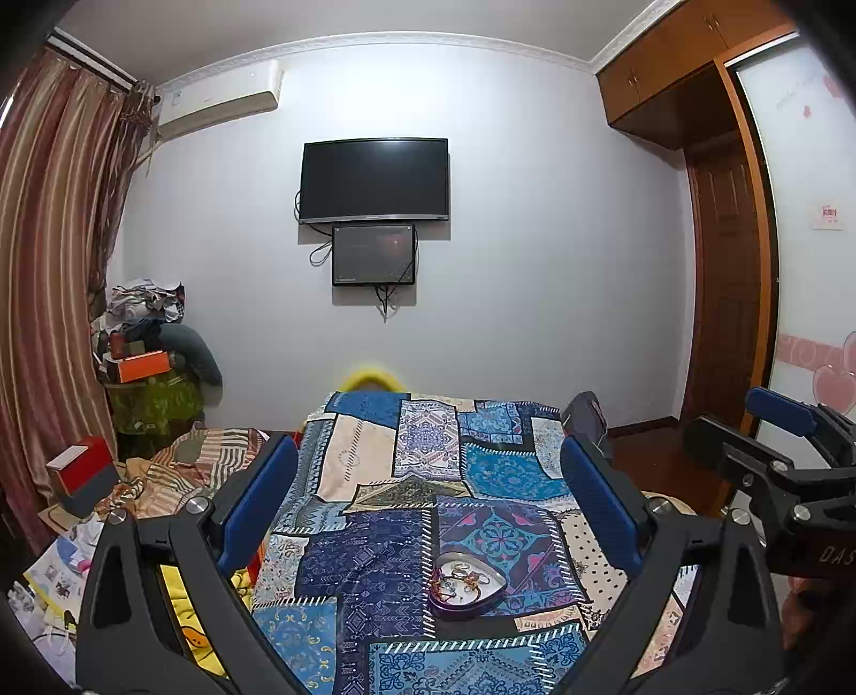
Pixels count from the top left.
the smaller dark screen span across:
0.39 m
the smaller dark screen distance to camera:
1.50 m
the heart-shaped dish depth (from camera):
0.33 m
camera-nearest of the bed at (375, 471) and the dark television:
the bed
